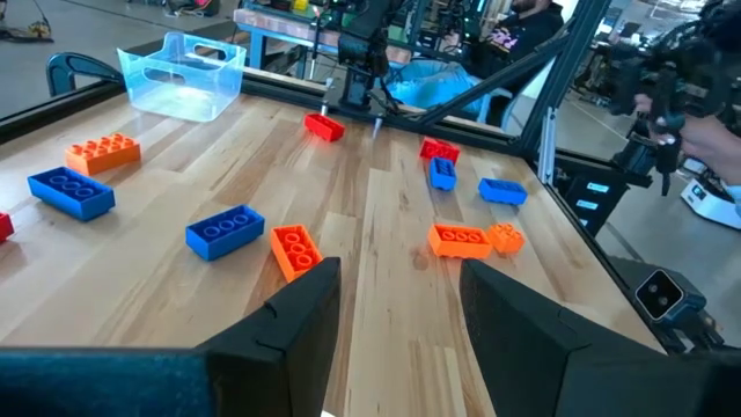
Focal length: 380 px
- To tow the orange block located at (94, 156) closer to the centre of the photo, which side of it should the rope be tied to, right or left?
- Right
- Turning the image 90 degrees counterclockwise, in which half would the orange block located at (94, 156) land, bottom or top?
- Bottom
